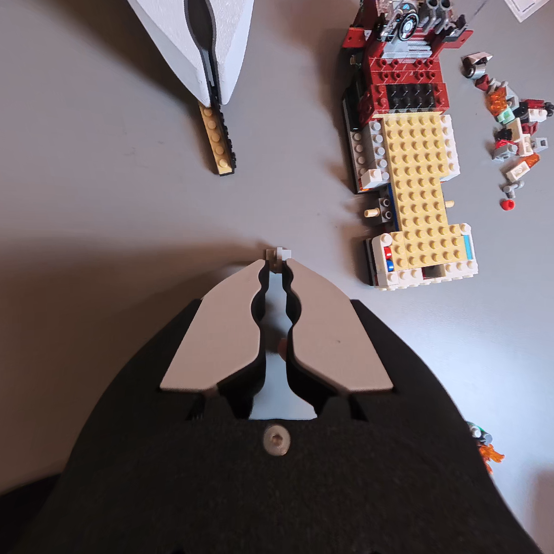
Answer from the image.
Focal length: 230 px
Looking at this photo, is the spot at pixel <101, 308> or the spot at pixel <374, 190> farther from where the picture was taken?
the spot at pixel <374, 190>
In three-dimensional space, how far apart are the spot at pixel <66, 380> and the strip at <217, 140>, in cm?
about 16 cm
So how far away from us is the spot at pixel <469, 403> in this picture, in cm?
about 17 cm
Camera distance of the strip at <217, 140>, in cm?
about 14 cm
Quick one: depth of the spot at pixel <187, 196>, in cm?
about 15 cm
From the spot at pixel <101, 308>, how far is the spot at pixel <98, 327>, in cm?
about 1 cm
